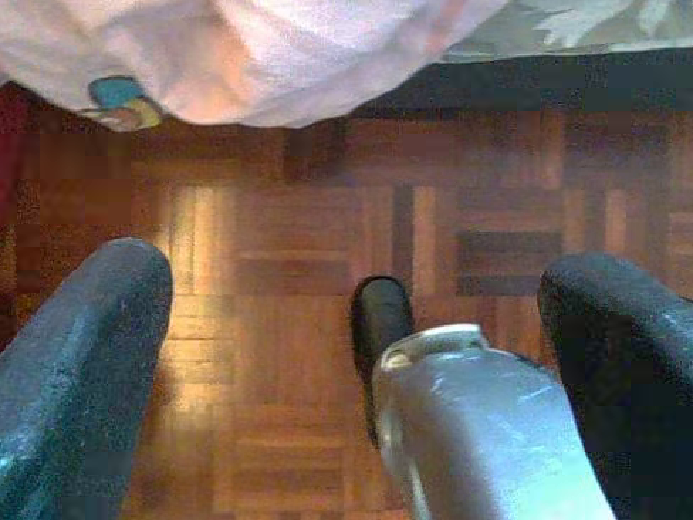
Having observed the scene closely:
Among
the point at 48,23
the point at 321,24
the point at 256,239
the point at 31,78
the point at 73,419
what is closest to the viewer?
the point at 73,419

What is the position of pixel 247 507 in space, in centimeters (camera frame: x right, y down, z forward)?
(-12.1, 30.0, 68.9)

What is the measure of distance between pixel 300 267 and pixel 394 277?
0.112 metres

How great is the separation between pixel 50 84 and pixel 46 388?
365mm

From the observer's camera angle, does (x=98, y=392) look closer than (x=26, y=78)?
Yes

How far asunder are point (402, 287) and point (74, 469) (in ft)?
2.059

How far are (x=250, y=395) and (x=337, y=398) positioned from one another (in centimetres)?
10.4

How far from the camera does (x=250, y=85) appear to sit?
0.297m

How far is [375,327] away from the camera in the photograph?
2.037 feet

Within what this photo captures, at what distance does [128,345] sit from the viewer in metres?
0.078

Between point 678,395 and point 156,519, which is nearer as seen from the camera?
point 678,395

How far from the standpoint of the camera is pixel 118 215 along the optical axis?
0.660 m

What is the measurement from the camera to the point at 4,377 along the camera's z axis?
0.200 feet

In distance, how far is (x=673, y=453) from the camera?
0.231 ft

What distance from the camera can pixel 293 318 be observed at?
0.678m

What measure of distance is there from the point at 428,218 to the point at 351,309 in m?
0.141

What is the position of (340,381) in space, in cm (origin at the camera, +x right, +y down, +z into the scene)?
(-0.9, 14.5, 68.5)

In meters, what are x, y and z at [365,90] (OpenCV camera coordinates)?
(0.011, -0.105, 0.350)

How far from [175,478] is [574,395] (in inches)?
26.84

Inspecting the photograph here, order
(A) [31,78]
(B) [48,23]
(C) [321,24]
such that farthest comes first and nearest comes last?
(A) [31,78] > (B) [48,23] > (C) [321,24]

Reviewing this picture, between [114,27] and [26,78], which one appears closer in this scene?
[114,27]

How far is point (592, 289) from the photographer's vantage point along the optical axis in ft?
0.294

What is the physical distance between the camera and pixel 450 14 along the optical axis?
0.307m
